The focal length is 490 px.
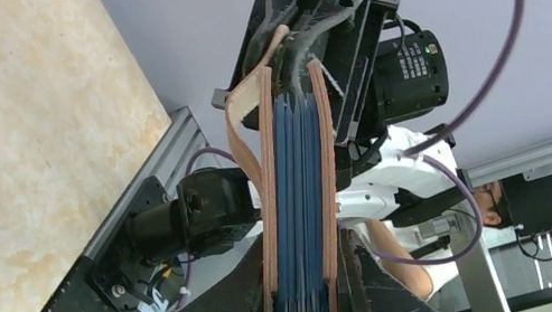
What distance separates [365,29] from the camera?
0.903ft

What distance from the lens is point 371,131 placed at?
1.196 feet

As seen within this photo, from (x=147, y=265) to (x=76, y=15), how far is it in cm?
32.6

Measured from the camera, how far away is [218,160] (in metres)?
0.880

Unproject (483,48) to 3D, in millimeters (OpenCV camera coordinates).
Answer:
(318, -165, 727)

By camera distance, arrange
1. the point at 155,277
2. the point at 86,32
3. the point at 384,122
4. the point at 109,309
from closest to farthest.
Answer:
the point at 384,122 → the point at 109,309 → the point at 155,277 → the point at 86,32

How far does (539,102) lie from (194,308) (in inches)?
32.13

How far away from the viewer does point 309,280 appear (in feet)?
0.351

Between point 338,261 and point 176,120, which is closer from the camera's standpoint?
point 338,261

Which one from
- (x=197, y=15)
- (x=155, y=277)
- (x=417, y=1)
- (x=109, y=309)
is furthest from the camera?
(x=197, y=15)

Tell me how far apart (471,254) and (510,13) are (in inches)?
22.04

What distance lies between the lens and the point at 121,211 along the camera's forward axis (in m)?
0.568

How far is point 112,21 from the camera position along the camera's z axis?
0.709 metres

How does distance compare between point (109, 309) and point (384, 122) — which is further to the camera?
point (109, 309)

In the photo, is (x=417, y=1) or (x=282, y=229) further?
(x=417, y=1)

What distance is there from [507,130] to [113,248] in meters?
0.646

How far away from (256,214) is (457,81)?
1.432ft

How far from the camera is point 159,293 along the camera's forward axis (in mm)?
576

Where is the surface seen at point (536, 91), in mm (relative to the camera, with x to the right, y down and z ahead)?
(421, -105, 753)

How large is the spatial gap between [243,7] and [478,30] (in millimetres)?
354

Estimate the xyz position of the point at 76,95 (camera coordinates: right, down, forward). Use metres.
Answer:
(-0.227, -0.069, 0.574)

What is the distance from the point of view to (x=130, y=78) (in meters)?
0.701

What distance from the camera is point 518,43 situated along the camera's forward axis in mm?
715
